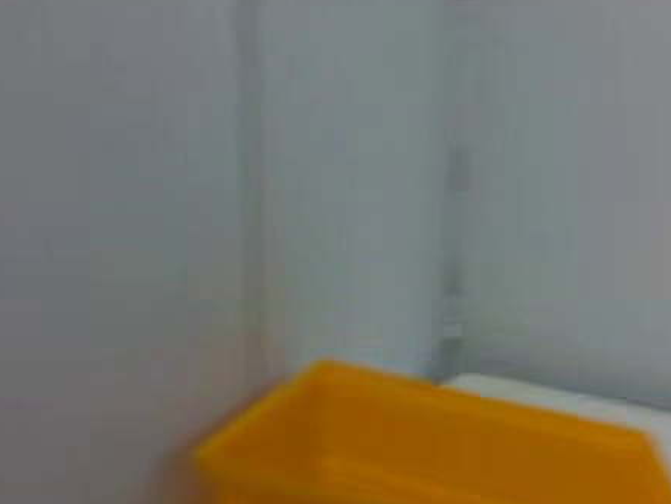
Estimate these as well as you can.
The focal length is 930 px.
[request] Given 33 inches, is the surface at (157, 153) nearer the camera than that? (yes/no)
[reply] yes
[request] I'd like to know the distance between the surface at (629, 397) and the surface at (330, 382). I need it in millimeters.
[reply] The distance is about 396 millimeters.
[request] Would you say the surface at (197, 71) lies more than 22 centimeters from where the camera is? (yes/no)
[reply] yes
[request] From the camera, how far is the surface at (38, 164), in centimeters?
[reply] Roughly 33.6 centimeters from the viewpoint.
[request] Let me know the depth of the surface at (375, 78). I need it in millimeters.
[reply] The depth is 647 millimeters.
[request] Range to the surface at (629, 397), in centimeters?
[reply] I'd estimate 83.3 centimeters.
